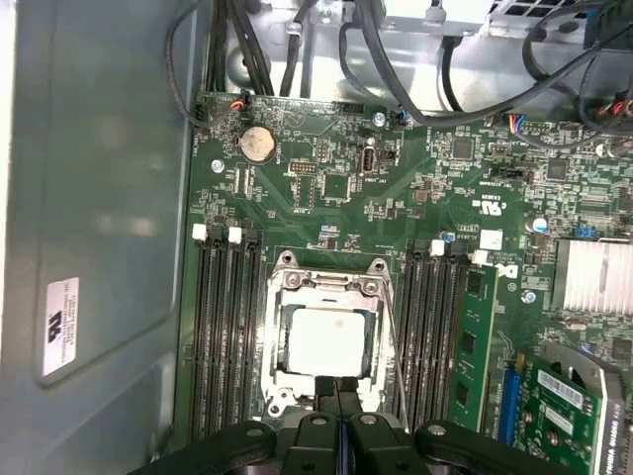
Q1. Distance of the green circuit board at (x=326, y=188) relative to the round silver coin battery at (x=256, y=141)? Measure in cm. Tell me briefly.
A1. About 5.0 cm apart.

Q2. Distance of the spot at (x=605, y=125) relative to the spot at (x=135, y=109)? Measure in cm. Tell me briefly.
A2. About 25.6 cm apart.

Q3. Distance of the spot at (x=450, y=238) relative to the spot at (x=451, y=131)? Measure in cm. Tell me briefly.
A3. About 6.5 cm apart.

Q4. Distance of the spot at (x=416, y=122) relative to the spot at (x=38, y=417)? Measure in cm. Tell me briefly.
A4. About 22.5 cm apart.

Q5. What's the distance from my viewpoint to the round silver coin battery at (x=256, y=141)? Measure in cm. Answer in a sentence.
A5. The depth is 22.9 cm.

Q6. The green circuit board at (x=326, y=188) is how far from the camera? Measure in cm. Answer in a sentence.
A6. I'd estimate 23.6 cm.

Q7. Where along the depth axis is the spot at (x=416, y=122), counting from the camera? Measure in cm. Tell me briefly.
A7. Around 23.4 cm.

